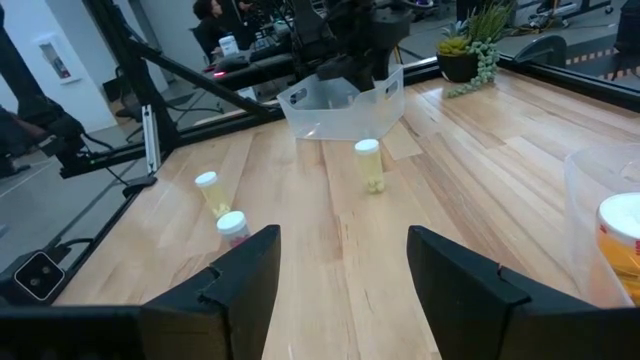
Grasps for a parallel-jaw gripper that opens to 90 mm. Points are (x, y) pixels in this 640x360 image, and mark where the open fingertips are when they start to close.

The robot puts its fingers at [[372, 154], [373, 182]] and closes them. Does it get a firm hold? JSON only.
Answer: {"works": true}

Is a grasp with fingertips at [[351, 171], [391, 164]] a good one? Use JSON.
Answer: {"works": true}

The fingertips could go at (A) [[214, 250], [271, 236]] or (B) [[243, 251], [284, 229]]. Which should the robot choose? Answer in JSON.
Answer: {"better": "A", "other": "finger_hits_object"}

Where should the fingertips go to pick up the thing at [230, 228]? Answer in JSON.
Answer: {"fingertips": [[218, 256], [263, 233]]}

